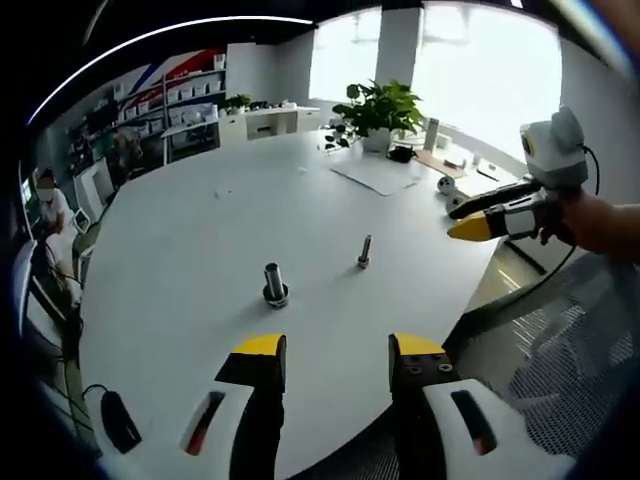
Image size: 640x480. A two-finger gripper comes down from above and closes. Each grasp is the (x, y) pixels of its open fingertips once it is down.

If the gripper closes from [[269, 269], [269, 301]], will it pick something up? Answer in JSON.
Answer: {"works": true}

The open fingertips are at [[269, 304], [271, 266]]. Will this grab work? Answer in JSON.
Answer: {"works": true}

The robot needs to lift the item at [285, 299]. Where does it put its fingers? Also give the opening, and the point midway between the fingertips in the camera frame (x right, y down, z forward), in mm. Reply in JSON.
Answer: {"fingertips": [[259, 286], [290, 282]], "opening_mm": 41, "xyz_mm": [-78, 54, 268]}

